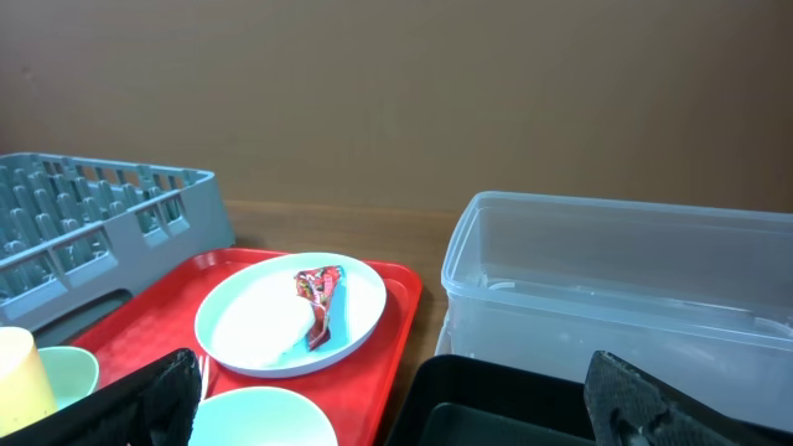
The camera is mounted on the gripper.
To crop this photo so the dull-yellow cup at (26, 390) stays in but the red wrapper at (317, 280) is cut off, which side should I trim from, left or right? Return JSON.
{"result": "right"}
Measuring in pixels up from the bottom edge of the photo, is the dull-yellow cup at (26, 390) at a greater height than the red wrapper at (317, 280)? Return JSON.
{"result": "no"}
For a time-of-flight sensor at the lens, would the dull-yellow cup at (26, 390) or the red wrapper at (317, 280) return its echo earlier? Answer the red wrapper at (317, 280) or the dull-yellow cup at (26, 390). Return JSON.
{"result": "the dull-yellow cup"}
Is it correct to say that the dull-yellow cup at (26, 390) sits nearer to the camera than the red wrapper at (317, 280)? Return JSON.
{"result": "yes"}
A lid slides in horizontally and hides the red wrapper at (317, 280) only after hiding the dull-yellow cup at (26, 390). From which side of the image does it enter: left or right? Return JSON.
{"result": "left"}
